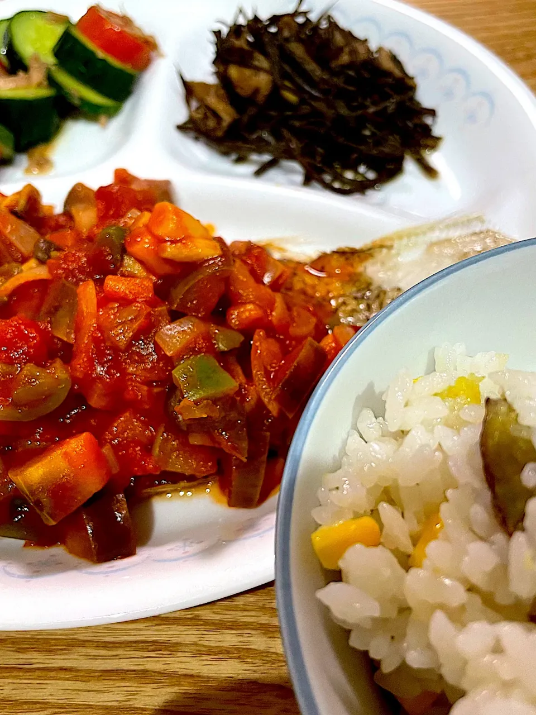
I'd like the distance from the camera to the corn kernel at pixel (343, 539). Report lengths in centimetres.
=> 12.7 cm
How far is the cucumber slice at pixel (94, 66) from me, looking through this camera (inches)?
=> 9.6 in
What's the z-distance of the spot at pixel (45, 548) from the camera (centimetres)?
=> 18.6 cm
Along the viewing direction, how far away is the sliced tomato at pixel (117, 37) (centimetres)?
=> 24.2 cm
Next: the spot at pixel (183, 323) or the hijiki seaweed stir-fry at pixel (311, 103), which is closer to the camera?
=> the spot at pixel (183, 323)
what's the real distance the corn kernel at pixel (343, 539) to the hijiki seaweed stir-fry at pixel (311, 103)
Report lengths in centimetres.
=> 15.3 cm
